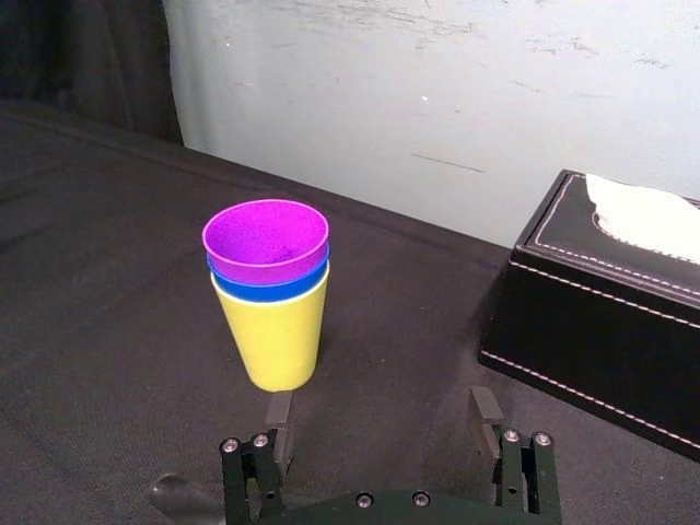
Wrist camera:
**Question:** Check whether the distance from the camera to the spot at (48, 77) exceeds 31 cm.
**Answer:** yes

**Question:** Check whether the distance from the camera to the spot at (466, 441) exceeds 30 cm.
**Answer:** no

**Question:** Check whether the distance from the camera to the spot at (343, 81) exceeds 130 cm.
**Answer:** no

